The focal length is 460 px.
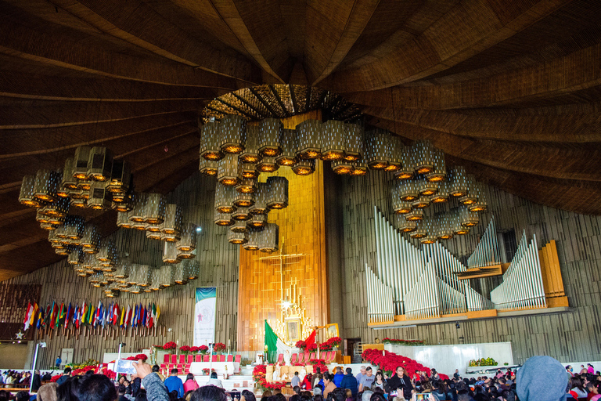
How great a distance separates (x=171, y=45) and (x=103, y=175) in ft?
13.0

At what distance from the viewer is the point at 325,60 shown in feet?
38.9

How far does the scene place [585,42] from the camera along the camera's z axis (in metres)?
9.22

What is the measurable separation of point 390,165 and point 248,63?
502cm

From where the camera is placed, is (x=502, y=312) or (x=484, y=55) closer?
(x=484, y=55)

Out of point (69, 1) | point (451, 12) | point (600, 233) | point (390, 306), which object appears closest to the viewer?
point (69, 1)

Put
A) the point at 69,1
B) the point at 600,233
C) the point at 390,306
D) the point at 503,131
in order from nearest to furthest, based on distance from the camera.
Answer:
the point at 69,1, the point at 503,131, the point at 600,233, the point at 390,306

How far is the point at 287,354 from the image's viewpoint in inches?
731

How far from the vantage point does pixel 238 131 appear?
12.4 m

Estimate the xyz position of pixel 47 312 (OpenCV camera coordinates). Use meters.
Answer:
(-13.53, 5.96, 24.56)

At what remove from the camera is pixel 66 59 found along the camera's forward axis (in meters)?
10.2

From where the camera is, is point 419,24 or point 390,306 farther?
point 390,306

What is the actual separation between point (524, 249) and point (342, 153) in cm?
792

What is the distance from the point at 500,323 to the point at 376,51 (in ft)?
34.9

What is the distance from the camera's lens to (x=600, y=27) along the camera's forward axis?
28.9 feet

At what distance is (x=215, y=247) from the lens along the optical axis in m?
23.8

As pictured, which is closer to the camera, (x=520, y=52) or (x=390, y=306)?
(x=520, y=52)

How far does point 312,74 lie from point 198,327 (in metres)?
14.6

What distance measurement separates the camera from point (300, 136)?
1279cm

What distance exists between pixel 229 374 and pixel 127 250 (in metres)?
12.9

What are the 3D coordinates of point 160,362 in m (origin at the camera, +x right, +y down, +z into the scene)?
(-5.66, 6.55, 18.62)

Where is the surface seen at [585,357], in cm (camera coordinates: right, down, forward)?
(897, 493, 1445)

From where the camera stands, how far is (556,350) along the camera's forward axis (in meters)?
15.1
